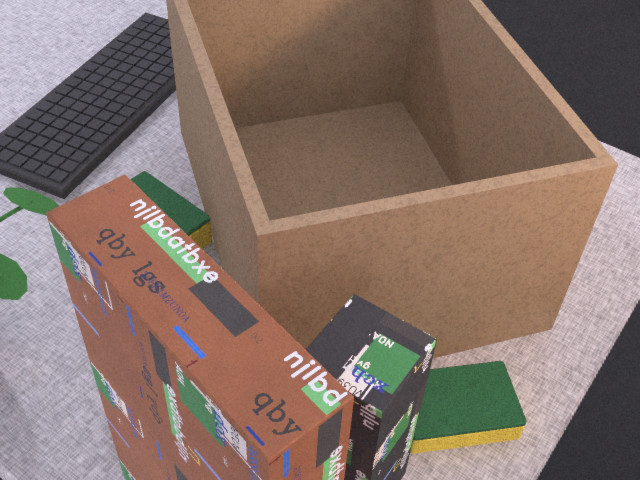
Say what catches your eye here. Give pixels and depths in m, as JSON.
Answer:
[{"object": "box", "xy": [190, 353], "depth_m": 0.394}, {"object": "sponge", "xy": [468, 408], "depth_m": 0.712}]

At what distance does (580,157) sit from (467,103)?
0.697 ft

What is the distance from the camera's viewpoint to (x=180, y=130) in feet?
3.30

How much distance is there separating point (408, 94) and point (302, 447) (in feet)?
2.37

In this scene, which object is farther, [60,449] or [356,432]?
[60,449]

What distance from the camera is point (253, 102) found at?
98.9 cm

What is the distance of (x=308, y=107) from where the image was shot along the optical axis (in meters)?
1.02

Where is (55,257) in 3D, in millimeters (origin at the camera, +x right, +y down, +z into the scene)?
(-279, 18, 855)

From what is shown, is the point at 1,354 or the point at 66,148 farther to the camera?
the point at 66,148

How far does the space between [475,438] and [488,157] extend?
0.975ft

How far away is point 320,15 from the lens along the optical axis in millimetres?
929

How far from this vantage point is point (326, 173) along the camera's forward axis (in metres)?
0.96

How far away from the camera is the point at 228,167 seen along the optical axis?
0.66 metres

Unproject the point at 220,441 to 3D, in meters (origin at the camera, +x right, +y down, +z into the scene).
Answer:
(-0.049, 0.100, 0.402)

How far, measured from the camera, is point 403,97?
104.8 cm

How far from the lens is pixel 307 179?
949mm

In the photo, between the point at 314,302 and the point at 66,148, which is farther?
the point at 66,148

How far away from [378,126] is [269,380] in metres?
0.68
